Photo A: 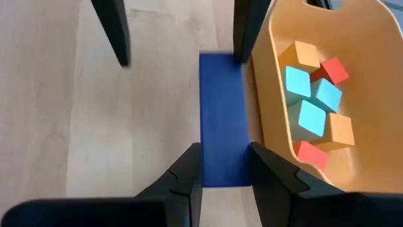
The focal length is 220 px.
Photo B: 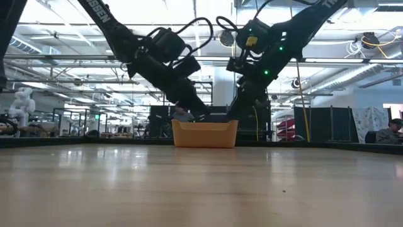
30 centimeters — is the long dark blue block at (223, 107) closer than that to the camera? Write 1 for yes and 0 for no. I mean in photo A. 1
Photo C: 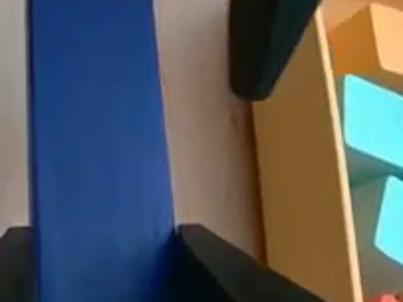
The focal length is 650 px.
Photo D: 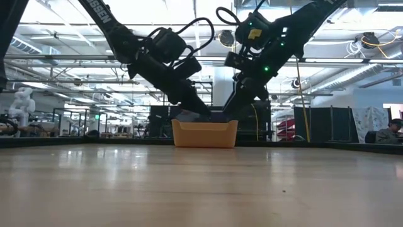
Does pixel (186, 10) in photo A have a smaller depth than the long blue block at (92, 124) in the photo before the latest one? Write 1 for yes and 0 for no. 0
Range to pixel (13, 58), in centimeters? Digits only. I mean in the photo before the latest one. 21.4
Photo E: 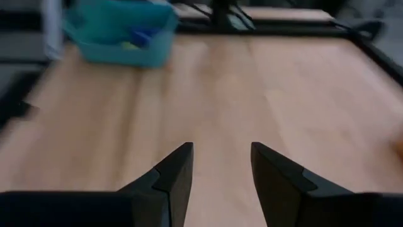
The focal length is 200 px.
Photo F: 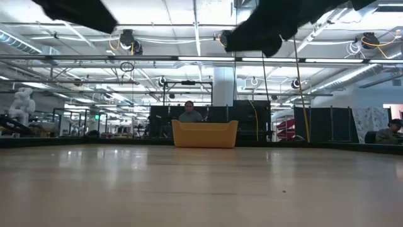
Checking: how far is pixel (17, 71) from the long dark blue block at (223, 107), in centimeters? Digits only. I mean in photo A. 17.0
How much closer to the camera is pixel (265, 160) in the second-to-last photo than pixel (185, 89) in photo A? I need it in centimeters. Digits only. 12.9
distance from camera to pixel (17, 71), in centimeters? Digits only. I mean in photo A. 17.1
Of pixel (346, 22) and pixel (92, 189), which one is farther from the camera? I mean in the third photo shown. pixel (346, 22)
